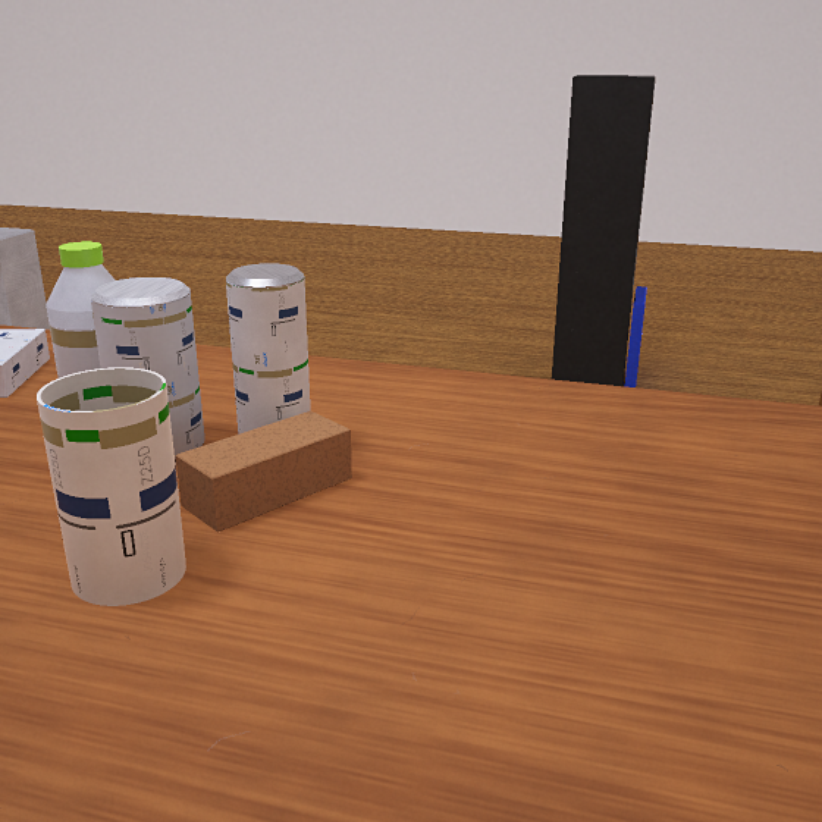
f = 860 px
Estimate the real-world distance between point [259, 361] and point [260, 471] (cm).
9 centimetres
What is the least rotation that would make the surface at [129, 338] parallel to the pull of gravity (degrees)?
0°
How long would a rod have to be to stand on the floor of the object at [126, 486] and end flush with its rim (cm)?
11 centimetres
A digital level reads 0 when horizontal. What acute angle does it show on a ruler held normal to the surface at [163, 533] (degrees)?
0°
